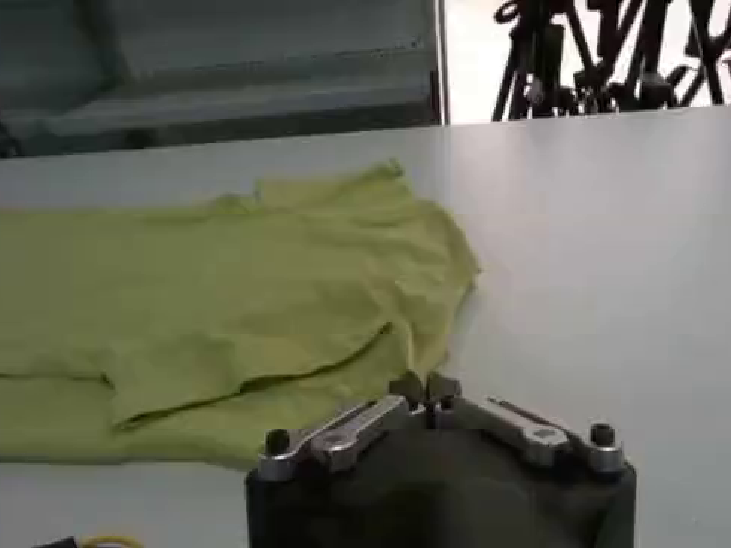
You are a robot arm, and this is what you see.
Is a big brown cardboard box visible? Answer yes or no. no
